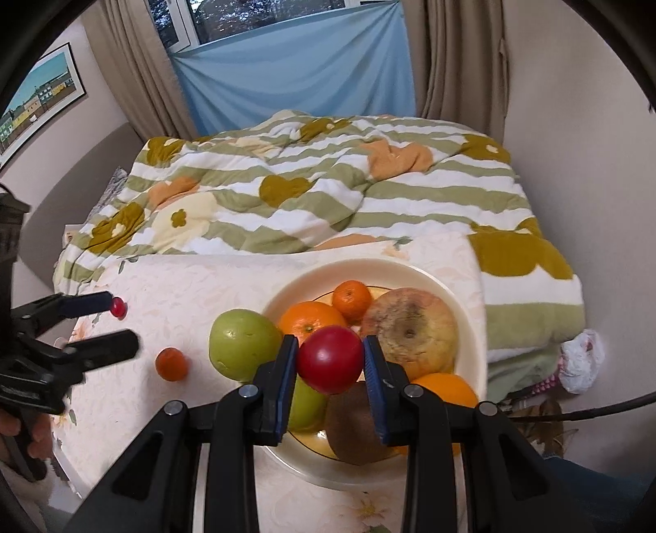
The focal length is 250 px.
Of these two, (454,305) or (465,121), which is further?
(465,121)

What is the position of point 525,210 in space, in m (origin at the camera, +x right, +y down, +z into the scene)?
(0.499, -0.178, 0.477)

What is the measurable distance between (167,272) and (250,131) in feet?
3.22

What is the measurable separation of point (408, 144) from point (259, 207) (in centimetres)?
53.3

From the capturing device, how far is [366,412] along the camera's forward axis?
0.14 metres

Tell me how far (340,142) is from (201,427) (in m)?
0.92

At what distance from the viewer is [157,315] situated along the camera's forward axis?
0.934 ft

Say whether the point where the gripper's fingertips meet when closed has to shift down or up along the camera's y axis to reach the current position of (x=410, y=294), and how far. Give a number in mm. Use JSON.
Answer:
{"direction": "up", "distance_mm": 27}

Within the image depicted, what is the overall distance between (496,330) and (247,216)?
0.65 metres

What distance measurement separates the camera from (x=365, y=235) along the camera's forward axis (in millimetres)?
510

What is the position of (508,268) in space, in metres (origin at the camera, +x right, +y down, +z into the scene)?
(0.298, -0.020, 0.340)

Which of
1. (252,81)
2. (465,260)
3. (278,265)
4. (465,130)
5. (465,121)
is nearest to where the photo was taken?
(465,260)

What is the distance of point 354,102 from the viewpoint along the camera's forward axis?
3.632 ft

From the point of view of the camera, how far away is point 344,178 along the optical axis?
609 mm

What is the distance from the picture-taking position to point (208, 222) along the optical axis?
693 millimetres

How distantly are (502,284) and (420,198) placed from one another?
34.7cm

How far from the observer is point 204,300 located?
0.28m

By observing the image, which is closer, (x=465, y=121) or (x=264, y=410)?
(x=264, y=410)

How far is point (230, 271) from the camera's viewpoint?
0.30 m

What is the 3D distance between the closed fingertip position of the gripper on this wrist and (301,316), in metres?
0.07

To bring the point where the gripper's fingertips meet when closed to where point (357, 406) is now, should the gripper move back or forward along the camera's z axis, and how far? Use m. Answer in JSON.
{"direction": "forward", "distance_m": 0.020}

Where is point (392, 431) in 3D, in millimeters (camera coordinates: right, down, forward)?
(18, 44, 62)

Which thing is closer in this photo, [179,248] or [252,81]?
[179,248]

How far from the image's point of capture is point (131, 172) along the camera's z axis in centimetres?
84.5

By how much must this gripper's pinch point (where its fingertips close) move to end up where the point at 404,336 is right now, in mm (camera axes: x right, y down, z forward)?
(48, 0, 27)

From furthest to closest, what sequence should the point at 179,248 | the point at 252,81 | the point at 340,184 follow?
the point at 252,81
the point at 179,248
the point at 340,184

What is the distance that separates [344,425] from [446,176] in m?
0.70
